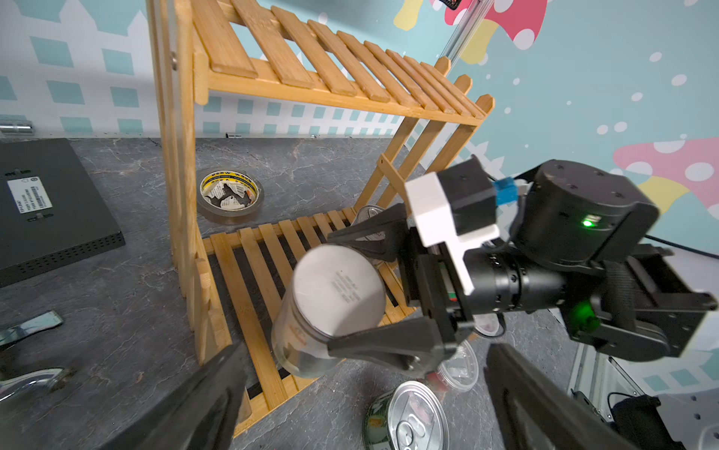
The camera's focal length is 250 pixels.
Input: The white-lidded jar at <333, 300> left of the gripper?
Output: Yes
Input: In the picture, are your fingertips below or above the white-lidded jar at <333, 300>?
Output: Below
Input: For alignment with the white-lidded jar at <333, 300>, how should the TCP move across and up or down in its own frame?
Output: 0.02 m to the left, 0.05 m down
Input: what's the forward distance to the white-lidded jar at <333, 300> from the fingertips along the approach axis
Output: 0.08 m
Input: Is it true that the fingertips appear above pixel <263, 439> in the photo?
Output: Yes
